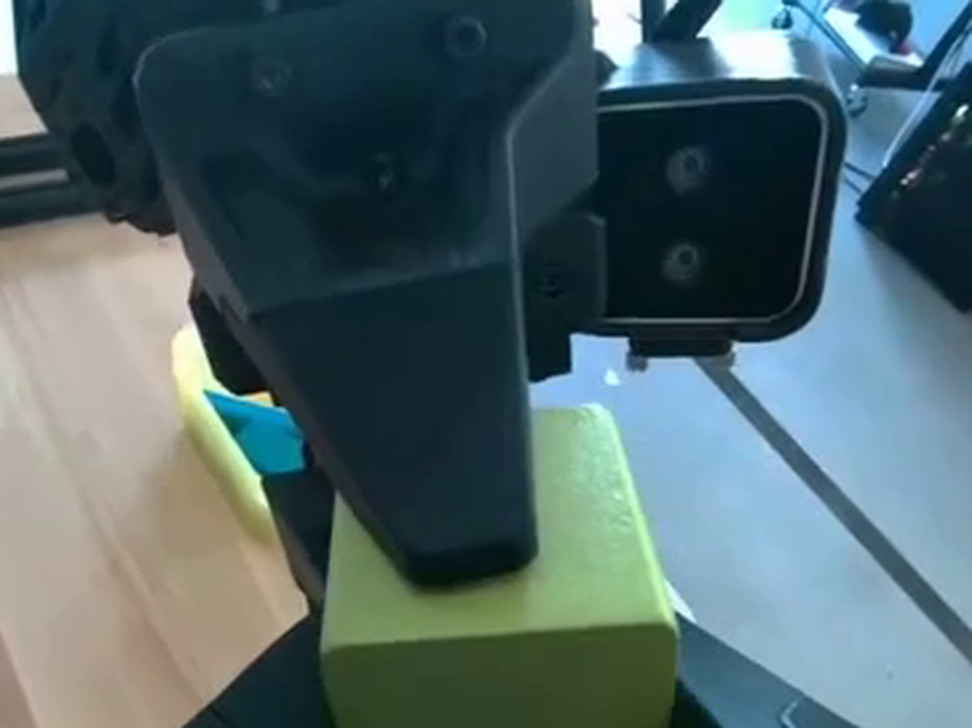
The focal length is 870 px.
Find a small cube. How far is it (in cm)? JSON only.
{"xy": [496, 678], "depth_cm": 8.0}
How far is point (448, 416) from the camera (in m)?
0.09
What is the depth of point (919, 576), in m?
1.84
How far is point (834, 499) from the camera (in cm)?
191.9
